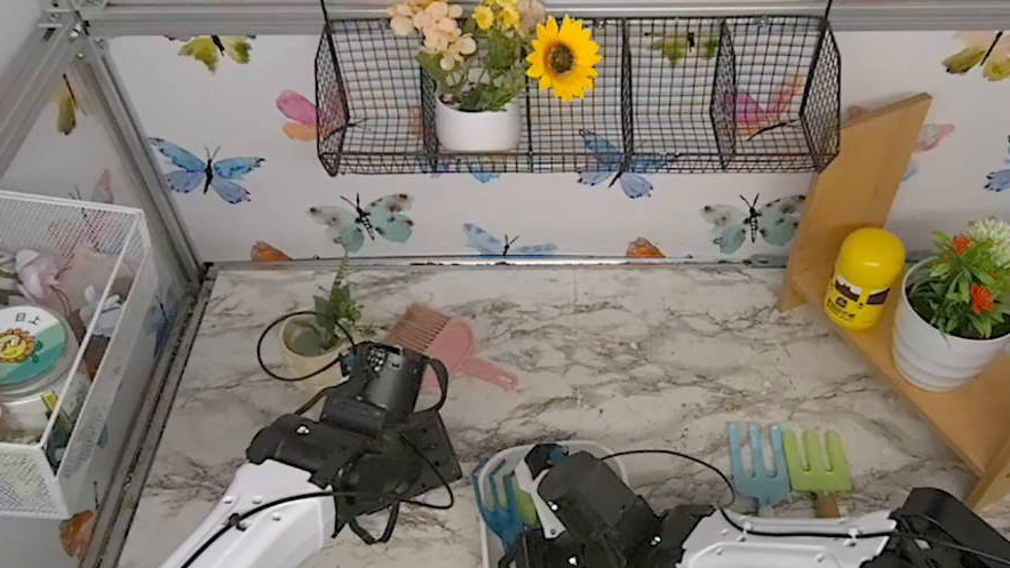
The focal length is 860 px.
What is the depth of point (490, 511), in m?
0.92
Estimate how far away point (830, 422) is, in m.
1.07
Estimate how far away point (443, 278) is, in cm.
123.8
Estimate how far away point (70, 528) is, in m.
0.99
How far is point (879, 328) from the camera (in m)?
1.06
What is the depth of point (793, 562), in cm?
59.7
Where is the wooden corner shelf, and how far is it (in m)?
(995, 432), 0.956 m
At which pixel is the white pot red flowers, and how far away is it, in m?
(961, 302), 0.885 m
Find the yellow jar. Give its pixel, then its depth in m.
(871, 258), 0.995 m
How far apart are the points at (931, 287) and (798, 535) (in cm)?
44.6
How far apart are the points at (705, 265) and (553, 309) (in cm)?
24.5
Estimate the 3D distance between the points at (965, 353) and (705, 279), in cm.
38.8
